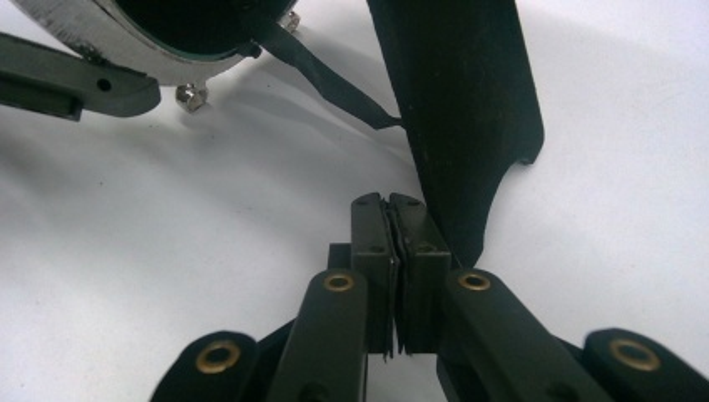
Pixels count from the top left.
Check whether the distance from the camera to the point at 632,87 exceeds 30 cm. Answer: no
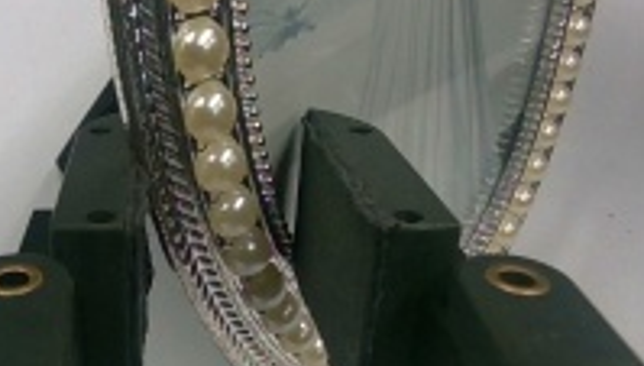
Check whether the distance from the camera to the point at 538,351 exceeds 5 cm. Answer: yes
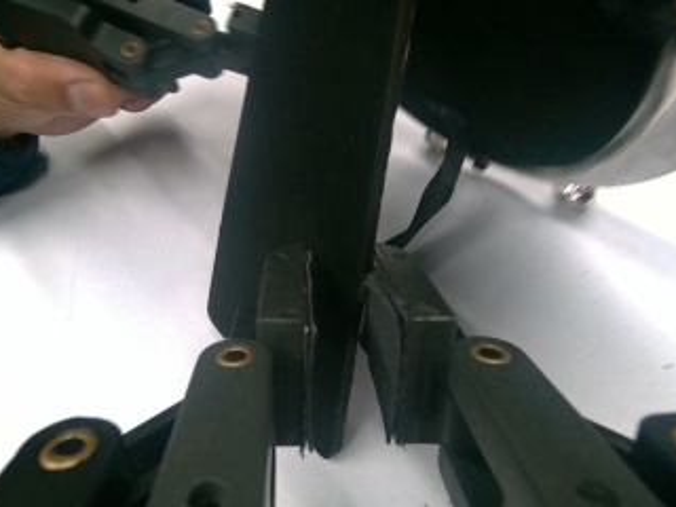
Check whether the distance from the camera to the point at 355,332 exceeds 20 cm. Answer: no
